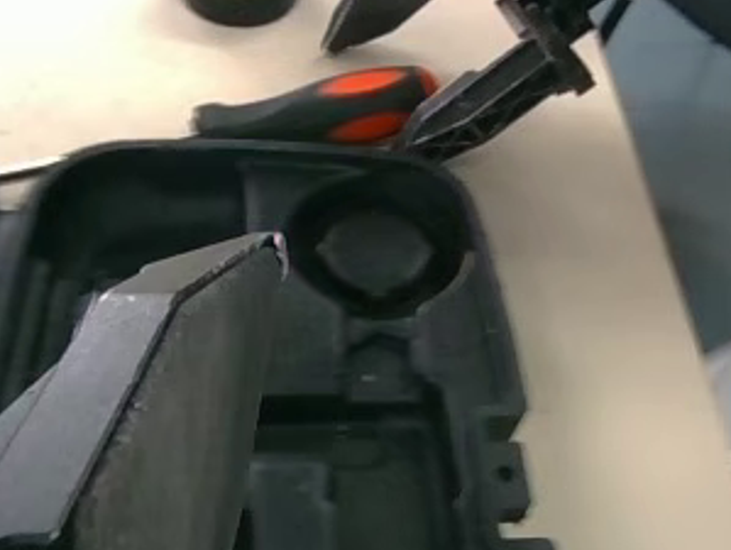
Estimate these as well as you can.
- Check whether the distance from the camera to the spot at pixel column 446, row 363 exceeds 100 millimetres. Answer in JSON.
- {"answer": true}
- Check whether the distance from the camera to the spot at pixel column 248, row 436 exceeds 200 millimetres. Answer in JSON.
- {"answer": false}
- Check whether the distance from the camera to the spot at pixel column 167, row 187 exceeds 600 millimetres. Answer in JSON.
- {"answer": false}
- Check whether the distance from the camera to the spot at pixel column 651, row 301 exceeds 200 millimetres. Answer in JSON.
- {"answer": true}
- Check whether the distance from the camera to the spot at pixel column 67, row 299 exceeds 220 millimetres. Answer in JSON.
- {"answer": true}
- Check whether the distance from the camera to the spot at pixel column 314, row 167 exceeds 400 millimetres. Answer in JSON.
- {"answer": false}
